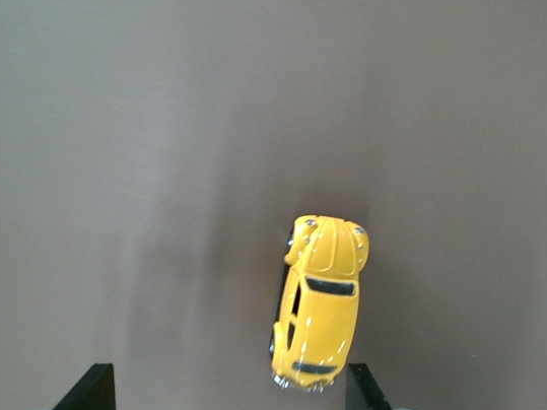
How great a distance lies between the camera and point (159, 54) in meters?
0.237

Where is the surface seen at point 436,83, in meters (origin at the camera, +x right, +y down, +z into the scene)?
(0.105, -0.078, 0.260)

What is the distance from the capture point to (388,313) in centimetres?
26.1

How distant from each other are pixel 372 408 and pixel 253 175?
15.9cm

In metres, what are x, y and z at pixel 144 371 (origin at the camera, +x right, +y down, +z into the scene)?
(-0.082, 0.106, 0.240)

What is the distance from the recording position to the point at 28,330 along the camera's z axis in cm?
23.0

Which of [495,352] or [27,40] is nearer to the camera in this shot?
[27,40]

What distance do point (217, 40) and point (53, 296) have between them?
18.6 centimetres

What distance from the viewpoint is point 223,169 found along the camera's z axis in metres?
0.244

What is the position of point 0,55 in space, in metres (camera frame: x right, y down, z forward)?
(-0.159, -0.087, 0.224)

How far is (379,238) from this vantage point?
259 millimetres

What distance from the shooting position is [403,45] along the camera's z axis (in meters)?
0.257

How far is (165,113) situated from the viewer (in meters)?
0.238

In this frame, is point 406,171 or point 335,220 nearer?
point 335,220

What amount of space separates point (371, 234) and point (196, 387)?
0.492 ft

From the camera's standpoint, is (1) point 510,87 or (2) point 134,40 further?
(1) point 510,87

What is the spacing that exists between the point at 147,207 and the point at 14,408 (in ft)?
0.493

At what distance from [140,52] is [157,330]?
0.559 ft

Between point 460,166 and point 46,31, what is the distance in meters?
0.270

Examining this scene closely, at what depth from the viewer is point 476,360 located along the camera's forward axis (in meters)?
0.271

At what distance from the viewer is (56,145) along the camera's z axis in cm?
23.0
